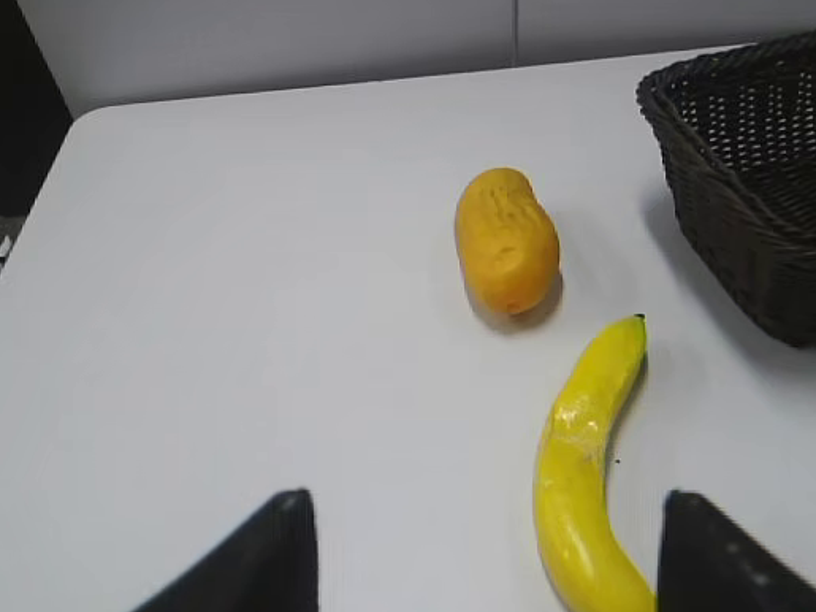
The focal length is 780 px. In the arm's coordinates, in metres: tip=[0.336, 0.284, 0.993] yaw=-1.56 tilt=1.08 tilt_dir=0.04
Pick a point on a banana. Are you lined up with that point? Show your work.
Banana: at (571, 478)
Where the gripper would land if it went straight down: below the picture
Offset right in the picture ≈ 0.035 m
Offset up in the picture ≈ 0.142 m
Picture right, in the arm's axes = (cos(yaw), sin(yaw)) = (cos(-1.56), sin(-1.56)) = (0.011, -1.000)
Picture up, in the arm's axes = (-sin(yaw), cos(yaw)) = (1.000, 0.011)
Move = offset right × picture right + offset up × picture up = 0.035 × (0.011, -1.000) + 0.142 × (1.000, 0.011) = (0.142, -0.033) m
New position = tip + move = (0.336, 0.284) + (0.142, -0.033) = (0.478, 0.251) m
Distance to move = √(0.142² + (-0.033)²) = 0.146 m
Lined up (within 0.02 m)? 0.146 ≥ 0.02, so no
